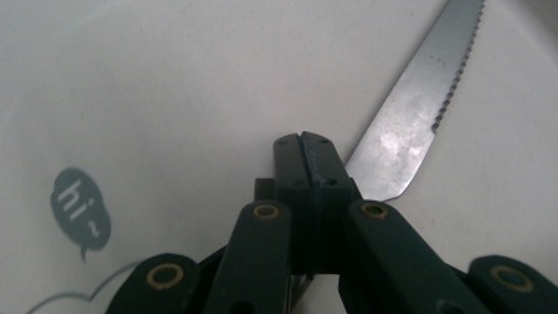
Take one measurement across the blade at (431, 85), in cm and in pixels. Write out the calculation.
Physical size ~ 1.9 cm
Endpoints: (405, 69), (451, 97)
Apparent size = sqrt((451 - 405)**2 + (97 - 69)**2) = 54 px
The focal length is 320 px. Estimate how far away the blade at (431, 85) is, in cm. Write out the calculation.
Depth = focal length * physical size / apparent size = 320 * 1.9 / 54 = 11.3 cm
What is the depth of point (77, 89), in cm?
12.4
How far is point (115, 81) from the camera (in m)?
0.12
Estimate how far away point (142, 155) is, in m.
0.12
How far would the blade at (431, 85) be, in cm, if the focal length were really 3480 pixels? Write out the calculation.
Depth = focal length * physical size / apparent size = 3480 * 1.9 / 54 = 122.4 cm
